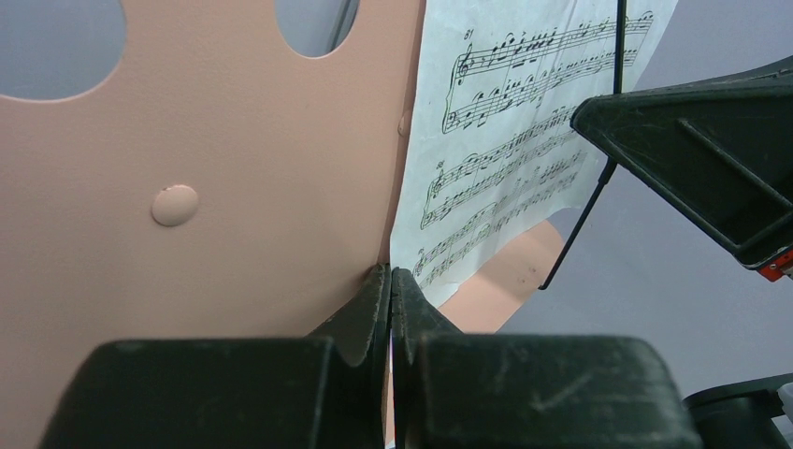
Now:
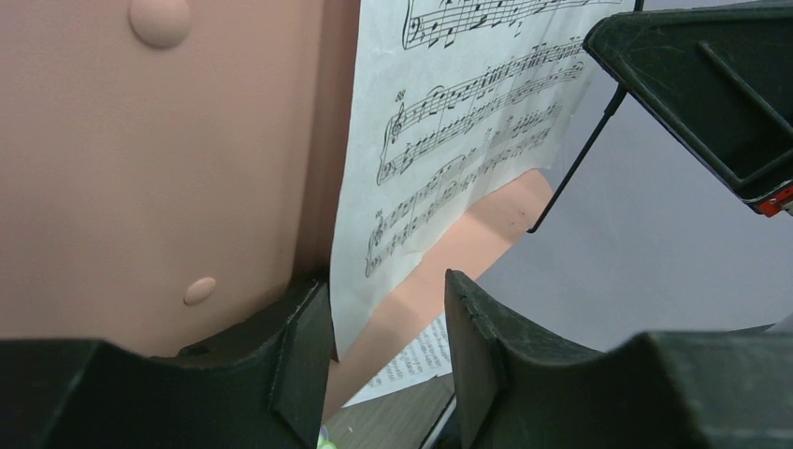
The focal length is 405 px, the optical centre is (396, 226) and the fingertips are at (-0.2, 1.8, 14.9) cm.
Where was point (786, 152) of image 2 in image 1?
[779, 219]
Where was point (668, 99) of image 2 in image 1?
[656, 170]
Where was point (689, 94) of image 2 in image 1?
[674, 168]
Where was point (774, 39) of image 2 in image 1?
[749, 117]
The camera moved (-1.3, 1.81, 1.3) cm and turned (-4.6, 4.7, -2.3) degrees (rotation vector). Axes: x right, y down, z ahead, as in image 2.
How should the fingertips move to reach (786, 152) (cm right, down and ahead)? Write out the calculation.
Match in image 1: (779, 219)
Lens distortion: small
Corrected for the turn = (779, 219) rotated by (4.6, -4.7, 2.3) degrees = (722, 202)
Shift in x = 722 - 786 = -64 px
Pixels from centre = 722 - 396 = 326 px
Depth = (focal length * move right - pixels from centre * move ahead) / shift = (405 * (-1.3) - 326 * 1.3) / (-64) = (-526.5 - 423.8) / (-64) = -950.3 / (-64) = 14.8 cm
Right of the camera: about 14.5 cm
Down from the camera: about -2.8 cm
From the fingertips = (right, down, depth) - fingertips = (14.5, -2.8, 14.8) - (-0.2, 1.8, 14.9) = (14.7, -4.6, -0.1) cm
Between the fingers? no
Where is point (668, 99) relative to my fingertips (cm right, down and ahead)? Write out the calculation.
Match in image 1: (656, 170)
Lens distortion: small
Corrected for the turn = (656, 170) rotated by (4.6, -4.7, 2.3) degrees = (617, 149)
Shift in x = 617 - 668 = -51 px
Pixels from centre = 617 - 396 = 221 px
Depth = (focal length * move right - pixels from centre * move ahead) / shift = (405 * (-1.3) - 221 * 1.3) / (-51) = (-526.5 - 287.3) / (-51) = -813.8 / (-51) = 16.0 cm
Right of the camera: about 10.9 cm
Down from the camera: about -5.1 cm
From the fingertips = (right, down, depth) - fingertips = (10.9, -5.1, 16.0) - (-0.2, 1.8, 14.9) = (11.1, -6.9, 1.1) cm
Between the fingers? no
